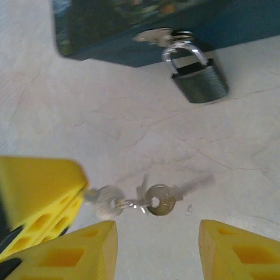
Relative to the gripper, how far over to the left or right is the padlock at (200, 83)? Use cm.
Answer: right by 3 cm
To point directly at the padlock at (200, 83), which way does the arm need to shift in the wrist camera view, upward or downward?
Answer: up
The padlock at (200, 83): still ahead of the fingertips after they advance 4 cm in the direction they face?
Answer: yes
